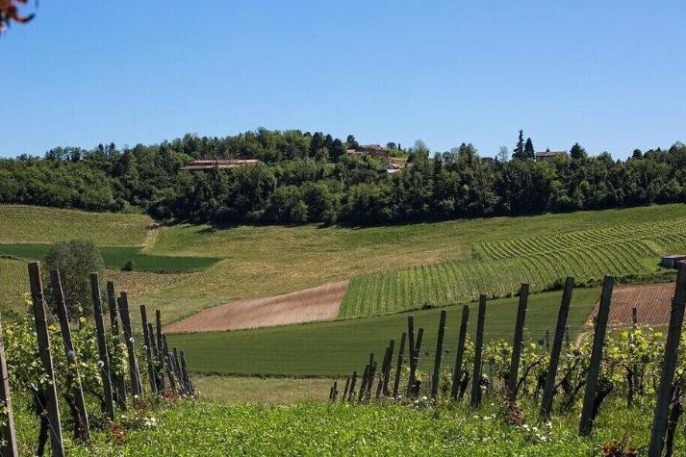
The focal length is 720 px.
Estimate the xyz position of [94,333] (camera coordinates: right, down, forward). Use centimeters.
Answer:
(-462, 195, 1324)

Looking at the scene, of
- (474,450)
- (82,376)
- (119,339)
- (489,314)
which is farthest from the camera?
(489,314)

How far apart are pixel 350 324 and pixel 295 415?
121 ft

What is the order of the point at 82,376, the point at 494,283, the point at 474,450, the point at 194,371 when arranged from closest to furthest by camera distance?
the point at 474,450, the point at 82,376, the point at 194,371, the point at 494,283

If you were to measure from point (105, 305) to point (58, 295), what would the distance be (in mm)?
53454

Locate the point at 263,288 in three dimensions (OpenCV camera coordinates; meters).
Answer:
(-8.42, 6.29, 75.35)

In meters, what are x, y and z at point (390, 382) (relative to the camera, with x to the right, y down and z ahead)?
(1.81, 5.91, 27.54)

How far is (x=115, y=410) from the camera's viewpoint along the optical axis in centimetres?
1383

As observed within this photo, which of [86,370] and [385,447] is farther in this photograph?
[86,370]

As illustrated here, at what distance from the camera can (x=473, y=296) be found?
55781 mm

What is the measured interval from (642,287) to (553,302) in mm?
7282

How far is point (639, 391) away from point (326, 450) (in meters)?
8.02

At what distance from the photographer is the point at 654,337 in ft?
47.0

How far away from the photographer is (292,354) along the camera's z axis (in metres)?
40.7

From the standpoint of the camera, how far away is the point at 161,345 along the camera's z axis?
786 inches

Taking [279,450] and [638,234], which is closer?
[279,450]

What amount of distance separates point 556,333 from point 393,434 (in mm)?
3232

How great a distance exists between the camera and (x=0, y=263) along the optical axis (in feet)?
246

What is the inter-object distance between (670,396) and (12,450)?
23.8ft

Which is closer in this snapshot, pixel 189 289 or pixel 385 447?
pixel 385 447

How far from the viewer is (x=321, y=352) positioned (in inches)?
1597

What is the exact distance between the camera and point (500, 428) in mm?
10085

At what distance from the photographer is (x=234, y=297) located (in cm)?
7037
